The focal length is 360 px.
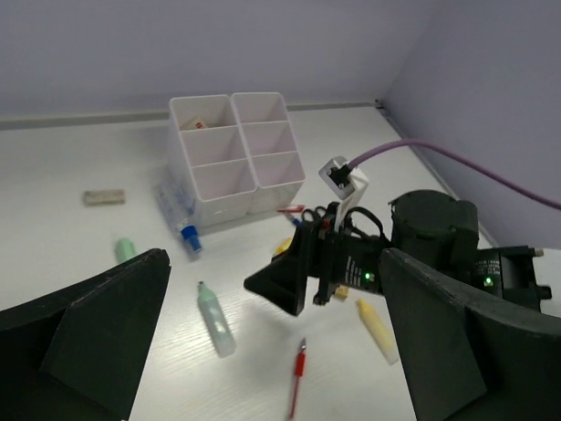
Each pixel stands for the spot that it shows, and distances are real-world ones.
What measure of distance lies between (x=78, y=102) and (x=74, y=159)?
0.408 ft

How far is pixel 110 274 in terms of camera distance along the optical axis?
0.111 metres

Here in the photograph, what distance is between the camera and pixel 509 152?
742 millimetres

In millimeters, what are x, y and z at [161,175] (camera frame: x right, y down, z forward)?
(-199, -58, 600)

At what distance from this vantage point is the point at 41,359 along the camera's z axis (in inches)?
2.98

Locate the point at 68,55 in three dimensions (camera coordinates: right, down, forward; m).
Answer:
(-0.326, -0.239, 0.555)

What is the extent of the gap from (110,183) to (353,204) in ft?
1.272

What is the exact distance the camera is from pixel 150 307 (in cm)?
13.3

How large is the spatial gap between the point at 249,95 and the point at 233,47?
0.148 metres

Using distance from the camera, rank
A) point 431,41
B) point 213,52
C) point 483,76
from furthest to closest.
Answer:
point 431,41 > point 483,76 > point 213,52

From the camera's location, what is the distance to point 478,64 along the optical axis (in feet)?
2.511

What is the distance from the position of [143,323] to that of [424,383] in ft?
0.309

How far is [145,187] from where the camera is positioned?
574 millimetres

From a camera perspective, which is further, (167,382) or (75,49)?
(75,49)

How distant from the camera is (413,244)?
0.296m

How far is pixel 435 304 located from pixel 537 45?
0.801m

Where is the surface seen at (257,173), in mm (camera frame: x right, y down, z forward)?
(-38, -61, 599)

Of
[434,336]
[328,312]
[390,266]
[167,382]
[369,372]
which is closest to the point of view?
[434,336]

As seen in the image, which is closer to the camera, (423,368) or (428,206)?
(423,368)

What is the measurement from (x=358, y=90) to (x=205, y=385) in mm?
785

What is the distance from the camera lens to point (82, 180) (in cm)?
54.7

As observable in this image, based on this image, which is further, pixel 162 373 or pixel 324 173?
pixel 162 373

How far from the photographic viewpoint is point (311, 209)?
65.5 cm
